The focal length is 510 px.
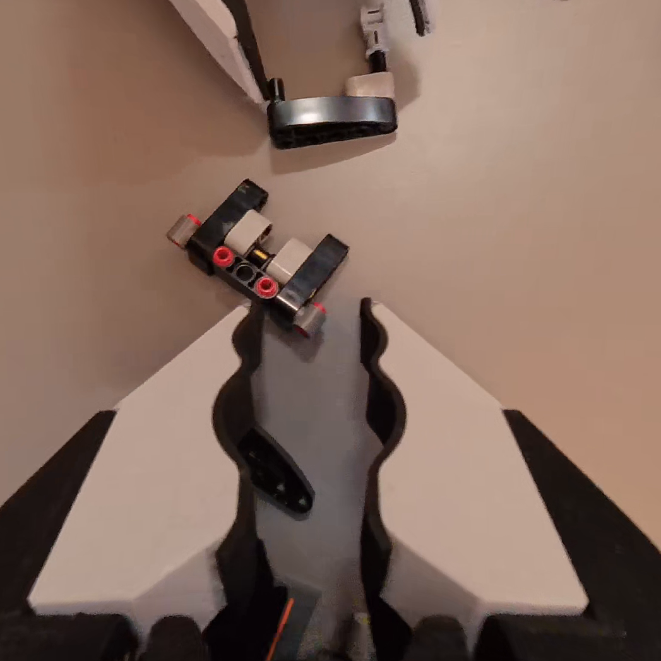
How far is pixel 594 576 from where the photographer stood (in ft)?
0.22

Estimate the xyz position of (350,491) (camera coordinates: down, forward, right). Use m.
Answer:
(0.052, 0.159, 0.005)

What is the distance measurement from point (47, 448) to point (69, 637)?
0.13 meters

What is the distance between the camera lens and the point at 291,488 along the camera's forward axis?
15.4 cm

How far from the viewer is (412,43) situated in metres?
0.17

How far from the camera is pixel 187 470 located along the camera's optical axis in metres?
0.08

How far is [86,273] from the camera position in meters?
0.17

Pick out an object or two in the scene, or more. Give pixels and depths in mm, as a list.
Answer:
- beam [331,114]: 156 mm

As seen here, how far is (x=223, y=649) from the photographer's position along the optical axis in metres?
0.15

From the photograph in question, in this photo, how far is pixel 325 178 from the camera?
168mm

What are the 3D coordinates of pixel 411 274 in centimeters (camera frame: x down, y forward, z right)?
(-1.7, 16.3, 2.5)

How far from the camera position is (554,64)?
0.544ft

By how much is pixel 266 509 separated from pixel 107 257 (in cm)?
9.9
